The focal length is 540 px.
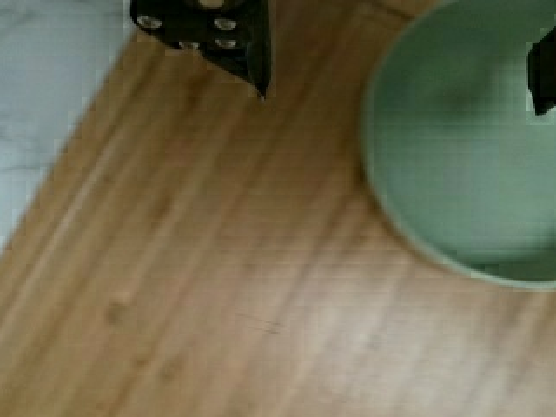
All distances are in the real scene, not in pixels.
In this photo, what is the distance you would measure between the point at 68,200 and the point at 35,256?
31 millimetres

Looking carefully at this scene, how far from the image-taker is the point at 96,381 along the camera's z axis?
25.1cm

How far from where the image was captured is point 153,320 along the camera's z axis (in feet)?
0.824

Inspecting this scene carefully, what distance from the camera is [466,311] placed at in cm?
23.7

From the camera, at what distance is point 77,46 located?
28.9cm

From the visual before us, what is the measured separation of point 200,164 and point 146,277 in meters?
0.059

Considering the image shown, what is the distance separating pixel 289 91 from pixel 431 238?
0.096 m

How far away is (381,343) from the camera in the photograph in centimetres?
23.9

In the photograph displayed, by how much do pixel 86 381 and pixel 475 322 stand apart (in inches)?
7.03

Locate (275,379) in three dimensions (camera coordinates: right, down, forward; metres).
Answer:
(-0.001, 0.077, 0.242)

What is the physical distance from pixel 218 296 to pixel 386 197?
8.9 centimetres

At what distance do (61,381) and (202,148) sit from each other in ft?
0.414

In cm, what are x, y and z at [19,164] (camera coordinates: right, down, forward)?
(-13.5, -2.3, 28.5)

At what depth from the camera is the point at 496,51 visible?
23.4 cm

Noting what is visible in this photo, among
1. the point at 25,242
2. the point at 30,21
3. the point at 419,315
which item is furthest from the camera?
the point at 30,21

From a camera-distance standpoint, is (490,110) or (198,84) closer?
(490,110)

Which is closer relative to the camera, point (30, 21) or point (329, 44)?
point (329, 44)

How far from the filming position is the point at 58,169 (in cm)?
26.4

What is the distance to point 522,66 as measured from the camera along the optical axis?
0.767ft

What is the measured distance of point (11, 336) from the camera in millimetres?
258

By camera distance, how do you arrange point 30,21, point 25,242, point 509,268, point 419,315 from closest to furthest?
1. point 509,268
2. point 419,315
3. point 25,242
4. point 30,21

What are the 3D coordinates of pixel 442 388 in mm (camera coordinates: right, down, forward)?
(72, 78, 234)
